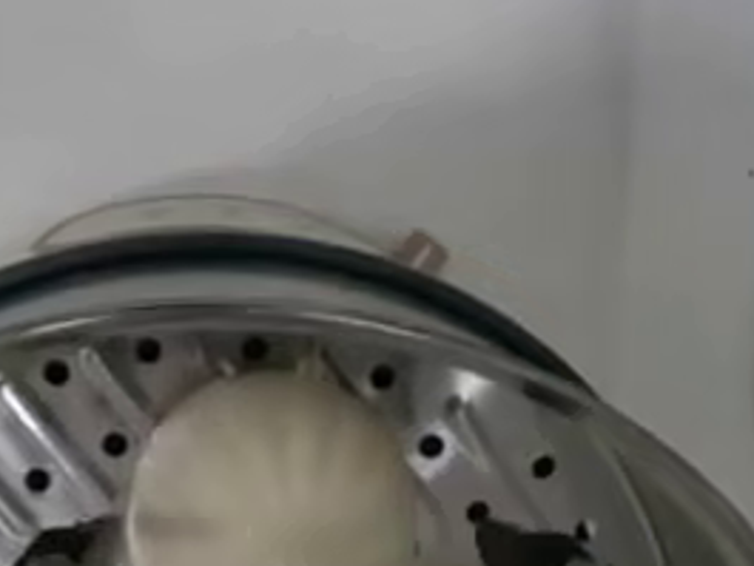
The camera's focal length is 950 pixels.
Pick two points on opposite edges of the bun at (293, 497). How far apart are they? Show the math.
Physical size ≈ 7.5 cm
Endpoints: (129, 497), (413, 497)
Apparent size = 413 - 129 = 284 px
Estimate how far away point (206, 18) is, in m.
0.37
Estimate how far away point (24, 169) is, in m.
0.37
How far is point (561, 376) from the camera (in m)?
0.18
